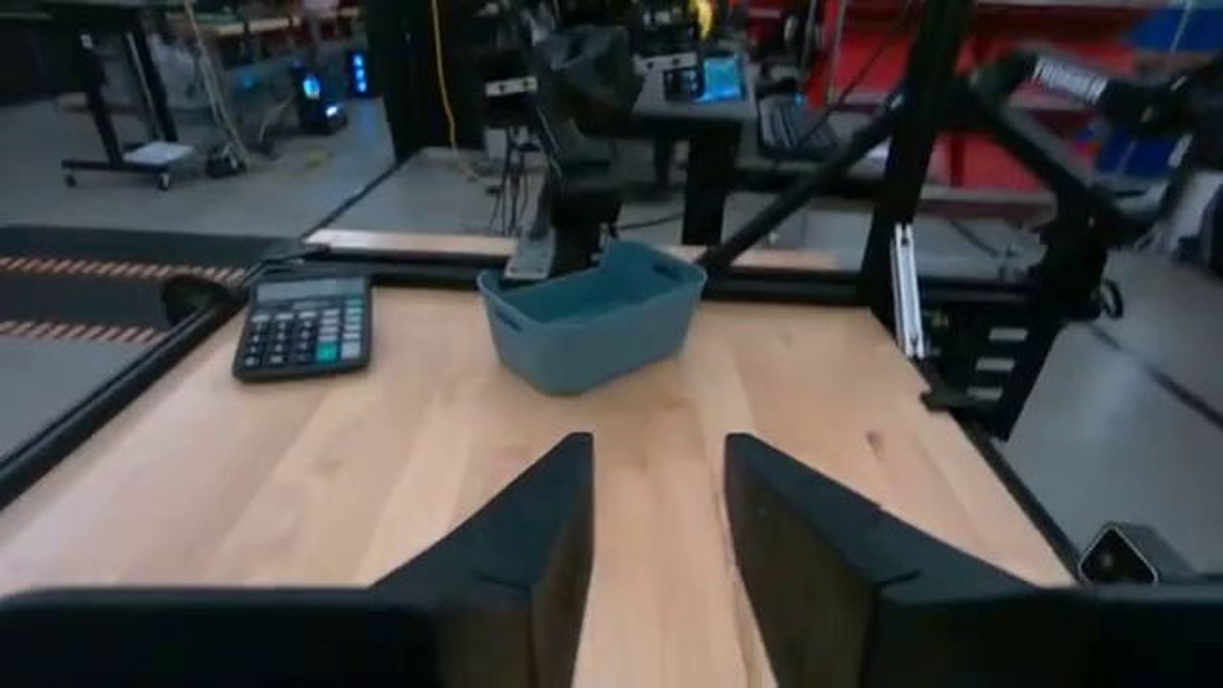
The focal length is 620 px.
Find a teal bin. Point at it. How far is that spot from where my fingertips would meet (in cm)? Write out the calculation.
Where the fingertips would meet: at (674, 459), depth ≈ 11.0 cm
Teal bin: at (593, 323), depth ≈ 53.8 cm
Ahead = object depth - fingertip depth = 53.8 - 11.0 = 42.8 cm
Right of the fingertips ≈ -3.1 cm
Down from the fingertips ≈ -4.3 cm
Distance = √(ahead² + right² + down²) = √(42.8² + (-3.1)² + (-4.3)²) = 43.1 cm
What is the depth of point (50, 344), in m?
1.98
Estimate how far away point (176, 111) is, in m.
3.82
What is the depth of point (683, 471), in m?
0.49
